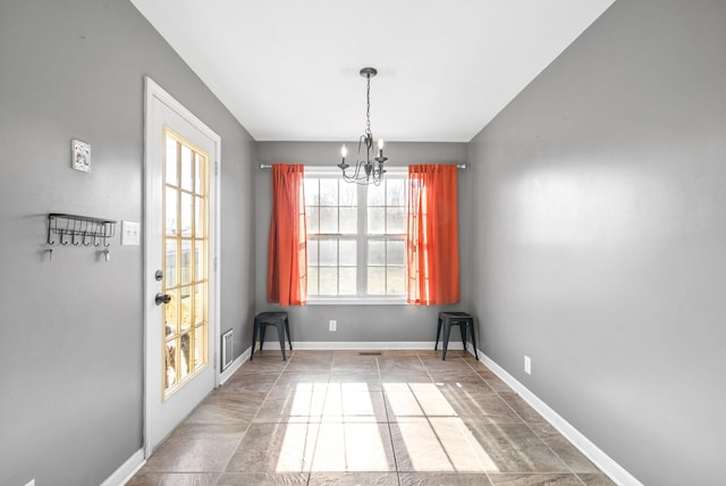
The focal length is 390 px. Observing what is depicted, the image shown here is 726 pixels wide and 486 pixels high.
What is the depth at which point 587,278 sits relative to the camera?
7.73 ft

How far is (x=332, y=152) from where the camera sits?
4719 mm

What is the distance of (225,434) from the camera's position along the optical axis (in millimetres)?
2570

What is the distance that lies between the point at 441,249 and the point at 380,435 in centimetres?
256

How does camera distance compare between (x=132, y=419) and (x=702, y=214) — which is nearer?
(x=702, y=214)

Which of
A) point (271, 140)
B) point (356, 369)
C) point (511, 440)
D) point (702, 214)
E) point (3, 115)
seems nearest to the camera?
point (3, 115)

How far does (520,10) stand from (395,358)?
3418mm

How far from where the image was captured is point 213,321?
3363 millimetres

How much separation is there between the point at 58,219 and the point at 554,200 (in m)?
2.87

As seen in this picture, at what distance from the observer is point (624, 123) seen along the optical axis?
2031 mm

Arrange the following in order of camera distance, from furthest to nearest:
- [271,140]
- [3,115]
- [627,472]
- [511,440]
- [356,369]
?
1. [271,140]
2. [356,369]
3. [511,440]
4. [627,472]
5. [3,115]

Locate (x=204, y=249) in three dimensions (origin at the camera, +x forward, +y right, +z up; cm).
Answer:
(323, -133, -5)

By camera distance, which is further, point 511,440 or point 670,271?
point 511,440

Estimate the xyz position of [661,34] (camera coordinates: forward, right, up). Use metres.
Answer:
(1.79, 1.39, 0.97)

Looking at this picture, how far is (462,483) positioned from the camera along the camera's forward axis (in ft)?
6.76

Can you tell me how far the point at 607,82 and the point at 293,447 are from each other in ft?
9.36

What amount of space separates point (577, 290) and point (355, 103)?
239 centimetres

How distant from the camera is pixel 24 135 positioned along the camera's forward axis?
4.65ft

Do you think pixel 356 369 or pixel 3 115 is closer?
pixel 3 115

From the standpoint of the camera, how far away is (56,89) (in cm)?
156

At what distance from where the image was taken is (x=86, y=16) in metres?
1.74

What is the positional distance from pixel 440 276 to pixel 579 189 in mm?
2355

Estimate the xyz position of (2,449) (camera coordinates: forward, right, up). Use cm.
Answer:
(133, -124, -71)
